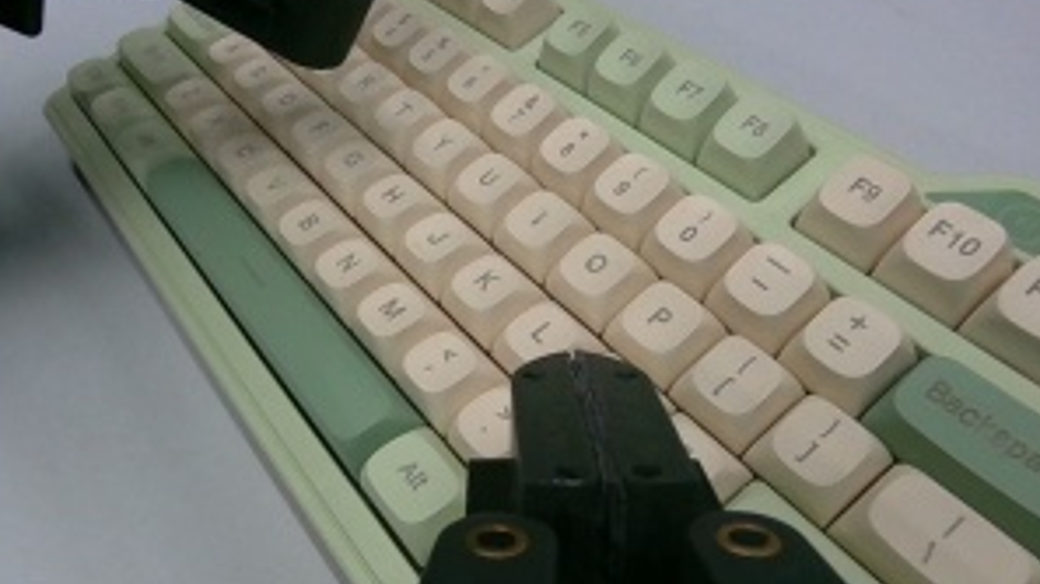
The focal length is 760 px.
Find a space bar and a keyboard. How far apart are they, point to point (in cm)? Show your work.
Space bar: at (355, 407), depth ≈ 15.4 cm
Keyboard: at (936, 358), depth ≈ 12.9 cm
Difference across the image ≈ 10.4 cm
Depth difference = 15.4 - 12.9 = 2.5 cm
Straight-line distance = sqrt(difference across the image^2 + depth difference^2) = sqrt(10.4^2 + 2.5^2) = 10.7 cm
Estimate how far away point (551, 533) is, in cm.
7.1
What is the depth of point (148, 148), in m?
0.216
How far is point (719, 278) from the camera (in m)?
0.152
